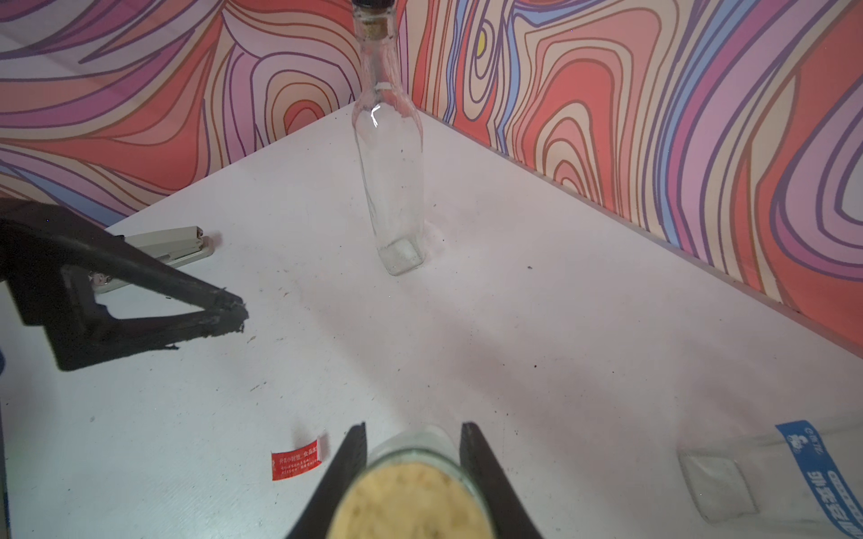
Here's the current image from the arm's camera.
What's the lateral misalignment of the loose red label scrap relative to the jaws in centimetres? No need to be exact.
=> 12 left
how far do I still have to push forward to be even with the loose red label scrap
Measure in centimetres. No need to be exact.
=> 12
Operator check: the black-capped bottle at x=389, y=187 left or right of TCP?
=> left
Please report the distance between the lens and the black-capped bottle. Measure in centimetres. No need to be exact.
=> 30
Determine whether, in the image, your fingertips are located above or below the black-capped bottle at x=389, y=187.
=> below
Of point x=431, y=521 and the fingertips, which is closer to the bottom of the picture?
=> point x=431, y=521
